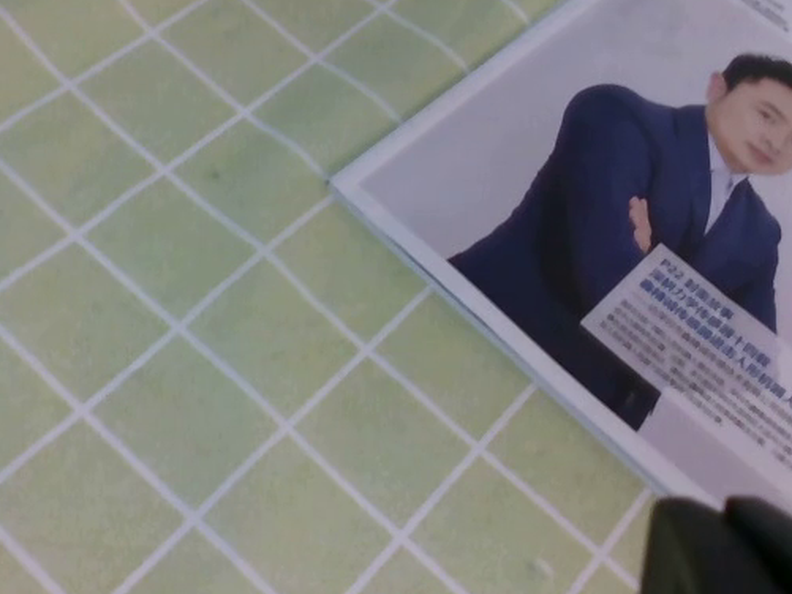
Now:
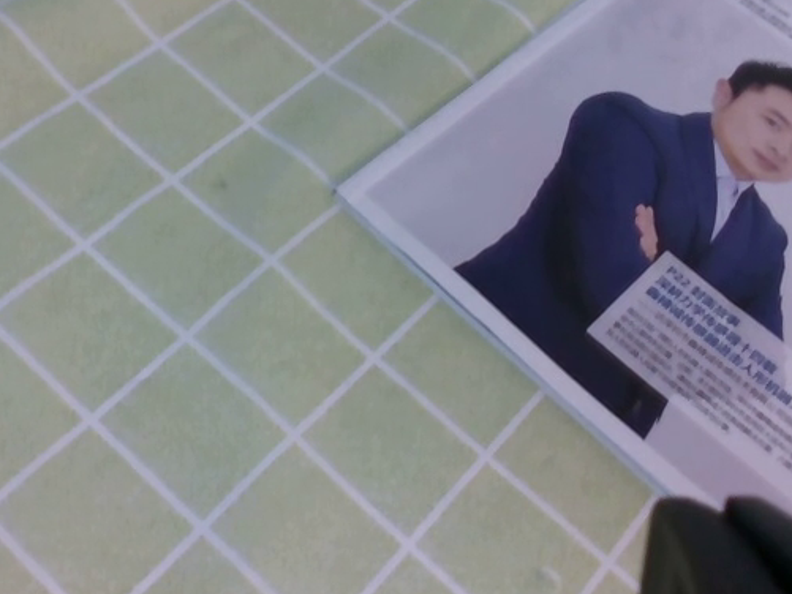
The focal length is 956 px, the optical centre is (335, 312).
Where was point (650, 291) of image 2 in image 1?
[644, 283]
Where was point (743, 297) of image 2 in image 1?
[737, 290]
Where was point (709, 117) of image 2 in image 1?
[703, 110]
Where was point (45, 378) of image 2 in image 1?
[36, 369]
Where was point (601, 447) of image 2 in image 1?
[594, 440]
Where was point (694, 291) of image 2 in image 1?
[688, 284]
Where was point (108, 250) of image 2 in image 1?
[99, 241]
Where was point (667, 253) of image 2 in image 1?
[661, 245]
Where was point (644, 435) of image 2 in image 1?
[636, 427]
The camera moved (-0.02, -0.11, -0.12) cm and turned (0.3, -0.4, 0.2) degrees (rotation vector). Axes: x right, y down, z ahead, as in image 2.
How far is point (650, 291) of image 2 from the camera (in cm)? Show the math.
In image 1: (644, 283)
Lens distortion: small
Without the rotation = (644, 283) rotated by (-0.3, 0.4, -0.2) degrees = (651, 287)
Shift in y = 287 - 291 = -4 px, too small to triangulate
Depth ≈ 33.8 cm
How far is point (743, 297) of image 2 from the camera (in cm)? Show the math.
In image 1: (737, 290)
Lens distortion: small
Without the rotation = (737, 290) rotated by (-0.3, 0.4, -0.2) degrees = (745, 294)
Shift in y = 294 - 297 = -3 px, too small to triangulate
Depth ≈ 34.4 cm
